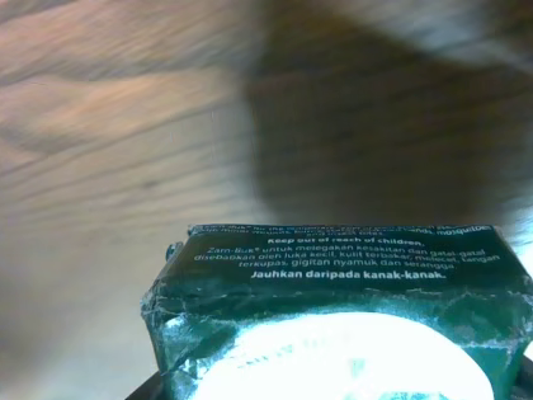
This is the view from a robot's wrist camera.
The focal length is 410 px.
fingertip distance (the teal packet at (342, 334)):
4.0 centimetres.
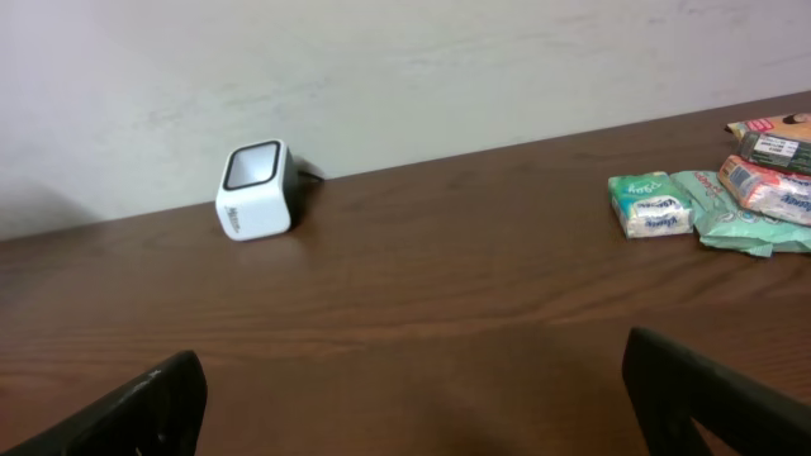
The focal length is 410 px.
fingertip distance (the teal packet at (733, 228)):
34.7 centimetres.
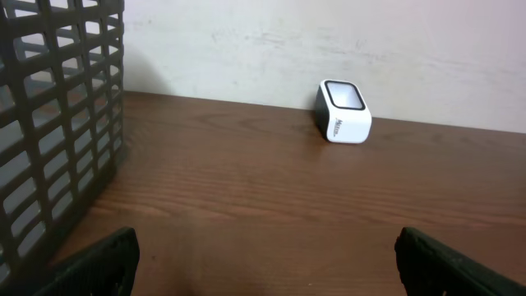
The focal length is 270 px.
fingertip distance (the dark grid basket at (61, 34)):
21.6 centimetres.
